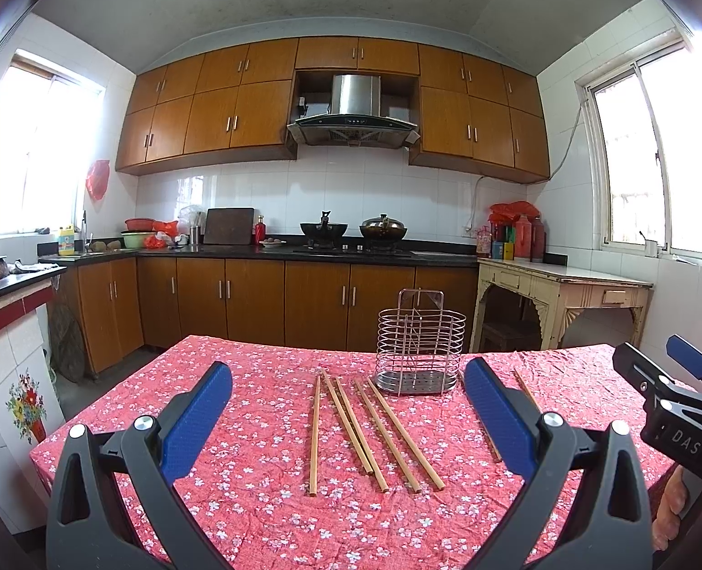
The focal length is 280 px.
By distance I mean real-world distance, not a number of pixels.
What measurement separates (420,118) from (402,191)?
0.59 m

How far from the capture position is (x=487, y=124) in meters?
1.58

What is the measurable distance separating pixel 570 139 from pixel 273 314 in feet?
7.70

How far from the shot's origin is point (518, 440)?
6.6 cm

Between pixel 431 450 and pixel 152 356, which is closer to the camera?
pixel 431 450

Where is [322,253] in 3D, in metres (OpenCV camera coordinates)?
(-0.162, -0.175, 1.572)

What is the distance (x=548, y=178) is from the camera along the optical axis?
1.66 m

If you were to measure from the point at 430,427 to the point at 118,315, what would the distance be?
1.88 meters

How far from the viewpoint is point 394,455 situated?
0.28 m

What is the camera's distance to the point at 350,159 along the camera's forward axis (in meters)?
1.97

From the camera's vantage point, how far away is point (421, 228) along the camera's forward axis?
6.738ft

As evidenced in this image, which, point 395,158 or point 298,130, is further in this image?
point 395,158

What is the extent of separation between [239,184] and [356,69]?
1243mm

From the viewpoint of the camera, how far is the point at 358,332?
1.61m

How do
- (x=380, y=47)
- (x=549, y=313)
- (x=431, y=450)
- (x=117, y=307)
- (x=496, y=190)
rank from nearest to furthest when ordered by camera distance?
1. (x=431, y=450)
2. (x=549, y=313)
3. (x=117, y=307)
4. (x=380, y=47)
5. (x=496, y=190)

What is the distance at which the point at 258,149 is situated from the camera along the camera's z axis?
1668 mm

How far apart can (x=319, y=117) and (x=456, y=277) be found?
4.175 feet

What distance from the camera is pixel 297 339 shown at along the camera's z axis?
1613mm

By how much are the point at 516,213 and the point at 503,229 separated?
168mm

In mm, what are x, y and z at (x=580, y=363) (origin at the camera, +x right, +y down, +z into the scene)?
(557, 192, 492)

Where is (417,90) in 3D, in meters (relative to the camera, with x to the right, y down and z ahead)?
(0.475, -1.375, 1.603)

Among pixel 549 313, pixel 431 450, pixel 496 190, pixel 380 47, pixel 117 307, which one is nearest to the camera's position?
pixel 431 450

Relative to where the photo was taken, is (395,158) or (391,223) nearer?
(391,223)
